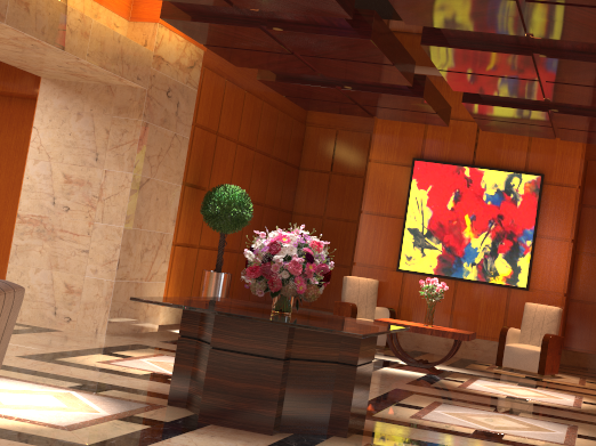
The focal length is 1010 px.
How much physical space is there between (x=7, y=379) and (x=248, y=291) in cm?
900

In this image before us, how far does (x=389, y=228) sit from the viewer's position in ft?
50.2

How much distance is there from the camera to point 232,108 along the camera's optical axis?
14.7 m

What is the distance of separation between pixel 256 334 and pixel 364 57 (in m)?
4.48

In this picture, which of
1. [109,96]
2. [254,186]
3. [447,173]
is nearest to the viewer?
[109,96]

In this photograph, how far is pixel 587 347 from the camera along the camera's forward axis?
16.4 m

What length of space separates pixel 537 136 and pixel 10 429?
379 inches

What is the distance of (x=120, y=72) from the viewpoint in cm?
1080

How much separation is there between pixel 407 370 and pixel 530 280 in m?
3.47

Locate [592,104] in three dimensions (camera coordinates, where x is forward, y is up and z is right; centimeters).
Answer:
(1084, 131, 323)

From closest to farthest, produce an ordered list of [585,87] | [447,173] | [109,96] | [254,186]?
[585,87] < [109,96] < [447,173] < [254,186]

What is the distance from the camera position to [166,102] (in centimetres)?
1192

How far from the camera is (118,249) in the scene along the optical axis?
11386 millimetres

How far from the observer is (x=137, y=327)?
1207 centimetres

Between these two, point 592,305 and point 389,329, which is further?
point 592,305

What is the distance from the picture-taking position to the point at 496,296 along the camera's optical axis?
14.8m

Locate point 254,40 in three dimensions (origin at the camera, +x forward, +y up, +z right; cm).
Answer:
(1046, 188, -45)

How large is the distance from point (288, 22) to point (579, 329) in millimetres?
9038

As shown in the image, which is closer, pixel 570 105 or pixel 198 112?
pixel 570 105

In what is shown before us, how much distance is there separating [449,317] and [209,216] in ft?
13.2

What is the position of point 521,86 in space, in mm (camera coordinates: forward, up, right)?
(10485, 1449, 2356)

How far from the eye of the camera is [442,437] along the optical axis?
7482 millimetres

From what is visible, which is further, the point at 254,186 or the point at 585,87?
the point at 254,186
